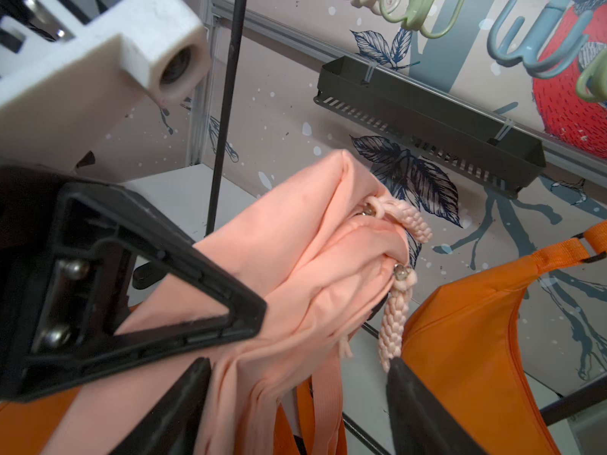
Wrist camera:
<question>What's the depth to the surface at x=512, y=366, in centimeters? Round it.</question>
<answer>Somewhere near 33 cm.</answer>
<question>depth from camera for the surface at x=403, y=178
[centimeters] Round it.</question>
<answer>Close to 64 cm.</answer>
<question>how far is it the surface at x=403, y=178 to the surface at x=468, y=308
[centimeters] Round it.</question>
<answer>About 39 cm apart.</answer>
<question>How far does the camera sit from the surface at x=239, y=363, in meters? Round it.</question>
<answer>Estimated at 0.10 m.</answer>
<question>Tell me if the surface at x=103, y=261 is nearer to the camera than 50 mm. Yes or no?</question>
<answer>No</answer>
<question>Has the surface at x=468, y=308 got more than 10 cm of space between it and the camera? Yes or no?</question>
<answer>Yes</answer>
